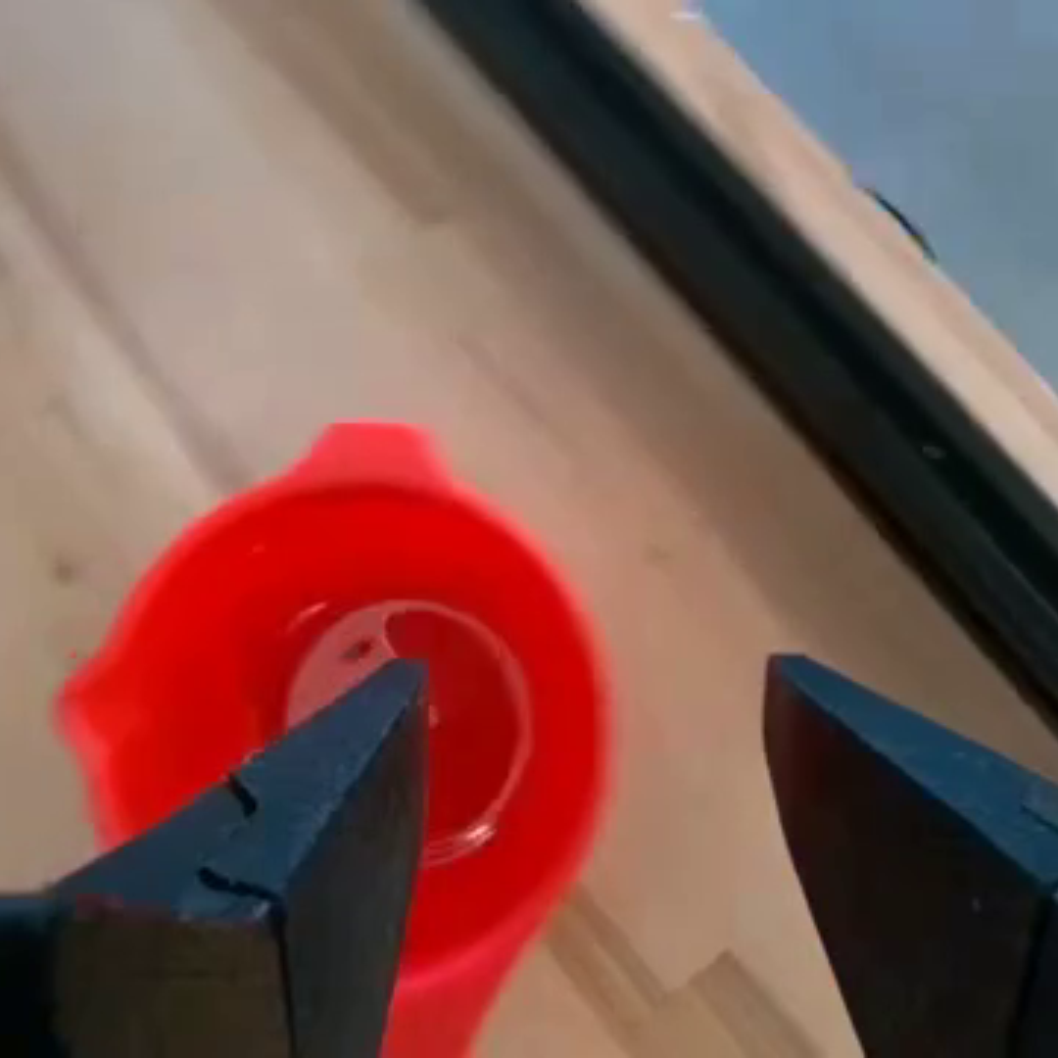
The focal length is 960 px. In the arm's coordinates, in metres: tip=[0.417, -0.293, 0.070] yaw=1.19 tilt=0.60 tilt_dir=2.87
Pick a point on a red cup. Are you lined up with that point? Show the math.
Red cup: at (501, 589)
Where the gripper would land, going straight down: (607, 703)
Error right in the picture ≈ -0.017 m
Error up in the picture ≈ 0.018 m
Picture right, in the arm's axes = (cos(yaw), sin(yaw)) = (cos(1.19), sin(1.19)) = (0.372, 0.928)
Picture up, in the arm's axes = (-sin(yaw), cos(yaw)) = (-0.928, 0.372)
Move = error right × picture right + error up × picture up = -0.017 × (0.372, 0.928) + 0.018 × (-0.928, 0.372) = (-0.023, -0.009) m
New position = tip + move = (0.417, -0.293) + (-0.023, -0.009) = (0.394, -0.302) m
Distance to move = √((-0.023)² + (-0.009)²) = 0.025 m
Lined up (within 0.02 m)? 0.025 ≥ 0.02, so no
